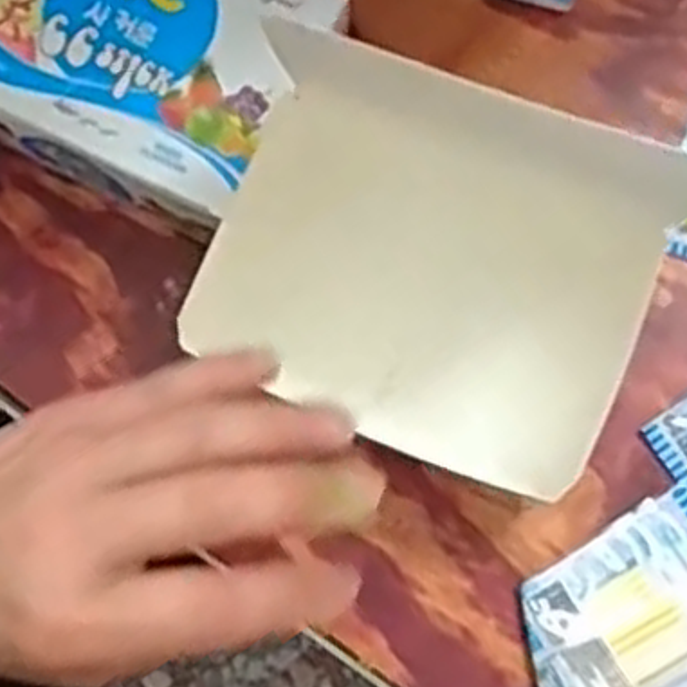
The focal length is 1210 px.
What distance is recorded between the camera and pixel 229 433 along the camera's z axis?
340 millimetres

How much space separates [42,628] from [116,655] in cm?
2.1

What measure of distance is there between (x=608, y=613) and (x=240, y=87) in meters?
0.24

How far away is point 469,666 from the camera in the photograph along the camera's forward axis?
487mm

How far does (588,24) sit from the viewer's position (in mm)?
526

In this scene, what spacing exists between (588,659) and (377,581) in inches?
3.29

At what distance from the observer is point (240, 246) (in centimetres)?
47.2

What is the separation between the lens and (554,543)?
1.626 feet

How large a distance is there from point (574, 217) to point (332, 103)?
100mm

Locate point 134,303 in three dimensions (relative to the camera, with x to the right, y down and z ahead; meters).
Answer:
(-0.088, -0.017, 0.508)

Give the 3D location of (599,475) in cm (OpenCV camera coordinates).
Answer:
(10.2, 5.1, 49.9)

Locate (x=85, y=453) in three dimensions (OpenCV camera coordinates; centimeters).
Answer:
(-7.2, 3.0, 34.3)

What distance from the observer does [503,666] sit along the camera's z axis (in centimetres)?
48.6

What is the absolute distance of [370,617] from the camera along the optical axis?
49.0 centimetres

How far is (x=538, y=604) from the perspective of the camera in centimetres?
48.3

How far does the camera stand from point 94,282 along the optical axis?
1.667ft

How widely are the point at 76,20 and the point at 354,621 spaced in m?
0.26
